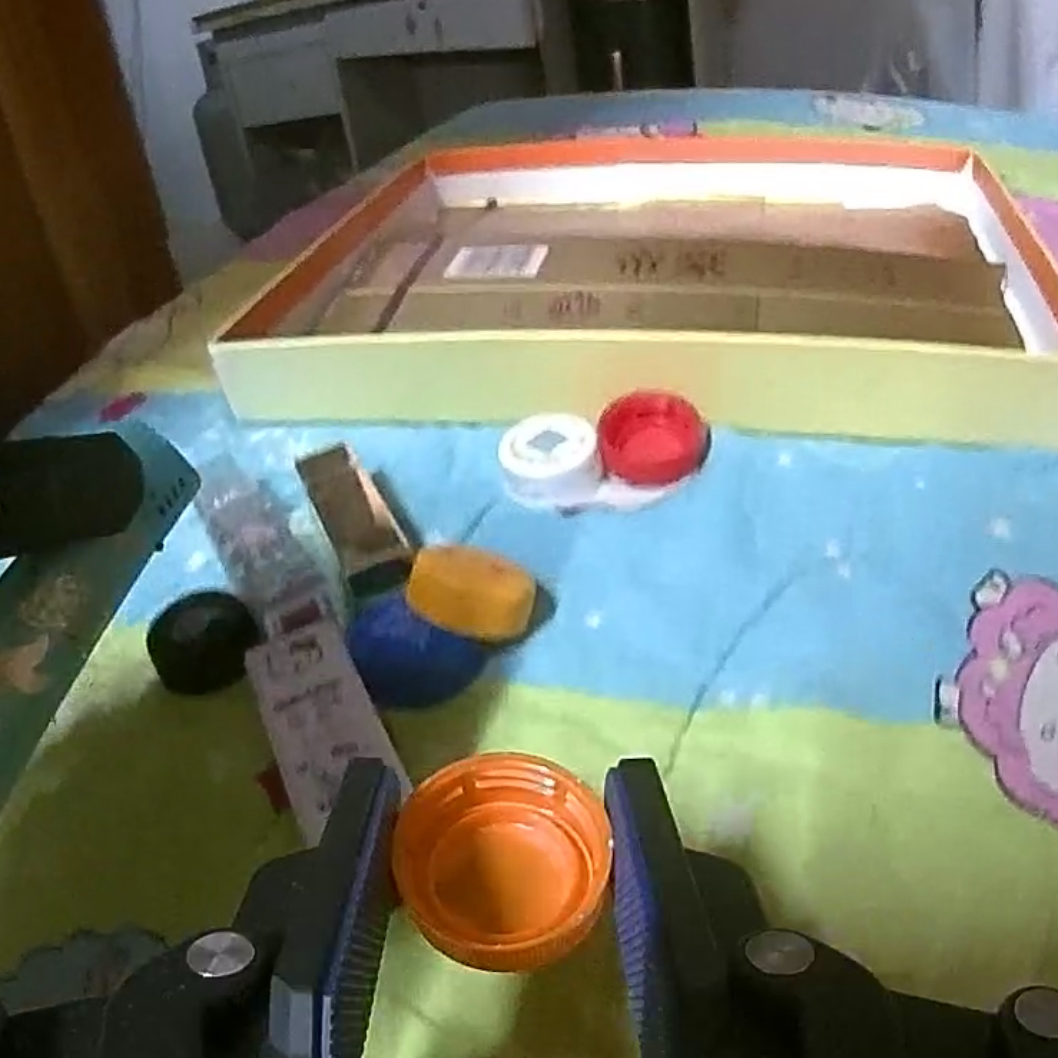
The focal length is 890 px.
To grasp the red cap at 647,437, the gripper must open about 3.3 centimeters.
Measured from the camera, the orange cap at 504,843 is 11.5 centimeters away.
The red cap at 647,437 appears at a camera distance of 26.2 centimeters.
As far as I can tell, the box at 869,288 is 31.8 centimeters from the camera.
